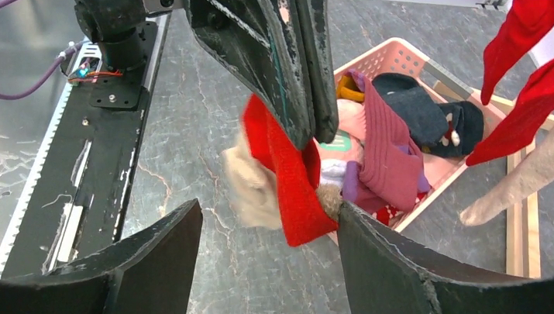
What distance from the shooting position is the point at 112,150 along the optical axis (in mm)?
462

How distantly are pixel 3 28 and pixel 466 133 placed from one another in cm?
76.2

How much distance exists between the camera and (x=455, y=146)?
490 mm

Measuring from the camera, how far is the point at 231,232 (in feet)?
1.378

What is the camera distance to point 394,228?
386 millimetres

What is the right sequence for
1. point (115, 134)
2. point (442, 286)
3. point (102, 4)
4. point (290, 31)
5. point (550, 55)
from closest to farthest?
point (442, 286), point (290, 31), point (102, 4), point (115, 134), point (550, 55)

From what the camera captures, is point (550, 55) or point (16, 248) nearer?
point (16, 248)

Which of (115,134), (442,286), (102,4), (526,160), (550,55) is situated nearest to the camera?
(442,286)

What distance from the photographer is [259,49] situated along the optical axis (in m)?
0.126

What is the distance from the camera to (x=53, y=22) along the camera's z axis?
1.911 feet

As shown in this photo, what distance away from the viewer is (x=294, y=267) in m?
0.405

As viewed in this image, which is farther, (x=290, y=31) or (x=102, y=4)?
(x=102, y=4)

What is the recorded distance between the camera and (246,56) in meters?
0.139

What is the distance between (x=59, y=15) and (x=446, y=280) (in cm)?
73.0

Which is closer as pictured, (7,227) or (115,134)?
(7,227)

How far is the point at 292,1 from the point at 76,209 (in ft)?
1.359

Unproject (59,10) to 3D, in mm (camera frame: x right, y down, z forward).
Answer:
(-392, -264, 601)

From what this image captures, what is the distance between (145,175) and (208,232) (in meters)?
0.120

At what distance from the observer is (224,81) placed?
0.553 meters

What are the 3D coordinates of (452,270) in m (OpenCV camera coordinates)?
(0.038, 0.025, 0.072)

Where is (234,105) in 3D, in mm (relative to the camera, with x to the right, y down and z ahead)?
(-67, -80, 529)

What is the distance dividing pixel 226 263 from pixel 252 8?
0.336 m

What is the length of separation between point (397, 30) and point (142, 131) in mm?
515
